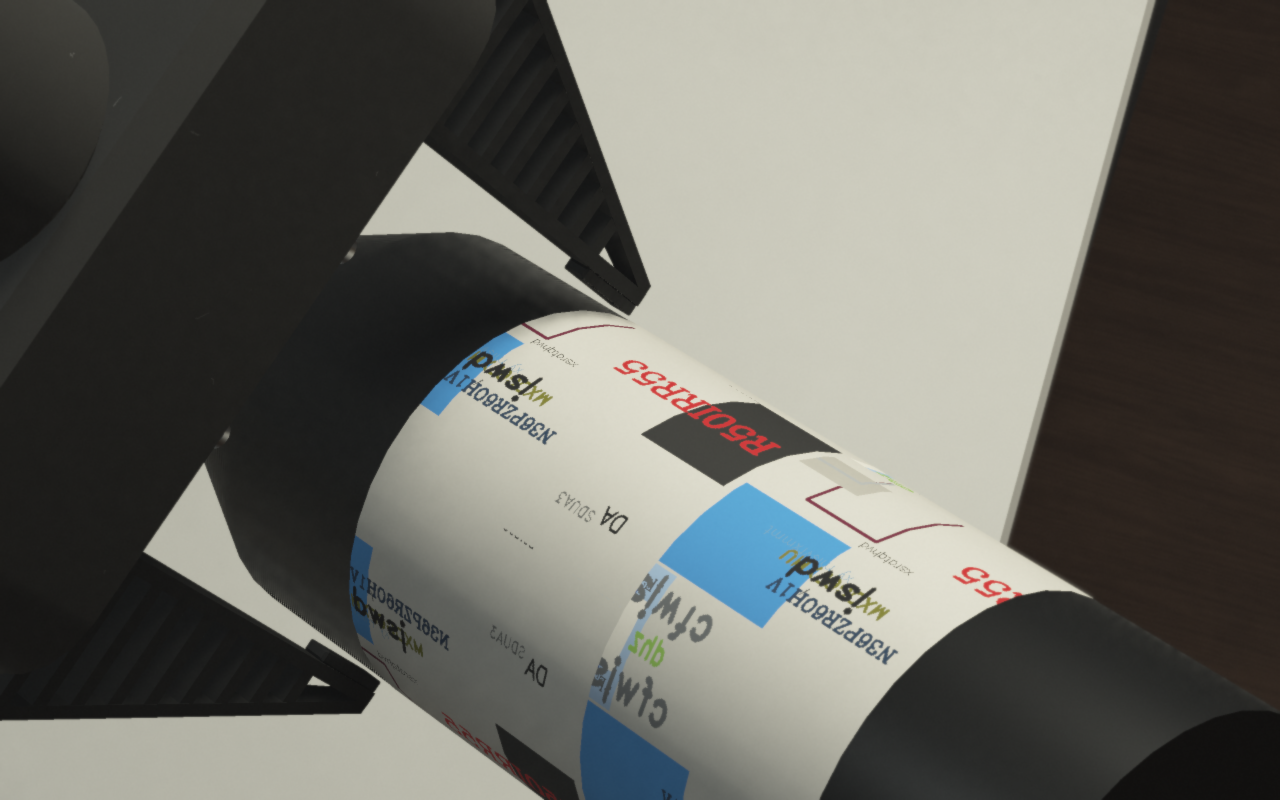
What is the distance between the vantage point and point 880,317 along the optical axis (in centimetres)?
96.8

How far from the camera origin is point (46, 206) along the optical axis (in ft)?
1.741

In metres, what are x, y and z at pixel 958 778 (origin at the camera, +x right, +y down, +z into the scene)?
(0.046, 0.055, 0.548)

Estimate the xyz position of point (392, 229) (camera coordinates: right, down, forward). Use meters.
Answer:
(-0.064, -0.044, 0.975)

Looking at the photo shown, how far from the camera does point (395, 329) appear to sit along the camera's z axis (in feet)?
2.113

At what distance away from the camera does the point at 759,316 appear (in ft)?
3.176

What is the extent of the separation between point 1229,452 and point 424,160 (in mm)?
887

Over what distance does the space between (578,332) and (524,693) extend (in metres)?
0.067

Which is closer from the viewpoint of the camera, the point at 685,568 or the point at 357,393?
the point at 685,568

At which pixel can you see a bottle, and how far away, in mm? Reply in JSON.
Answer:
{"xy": [675, 569], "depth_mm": 590}

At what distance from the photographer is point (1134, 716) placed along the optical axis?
547 millimetres

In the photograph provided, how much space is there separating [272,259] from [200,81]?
0.112 ft

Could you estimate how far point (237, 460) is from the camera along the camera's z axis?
2.153ft

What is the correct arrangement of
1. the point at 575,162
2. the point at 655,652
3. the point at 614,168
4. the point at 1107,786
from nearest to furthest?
1. the point at 1107,786
2. the point at 655,652
3. the point at 575,162
4. the point at 614,168

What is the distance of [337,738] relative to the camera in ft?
3.037

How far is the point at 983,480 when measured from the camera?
95.3 centimetres

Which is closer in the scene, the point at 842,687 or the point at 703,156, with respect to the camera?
the point at 842,687

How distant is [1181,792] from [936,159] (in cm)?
45.0
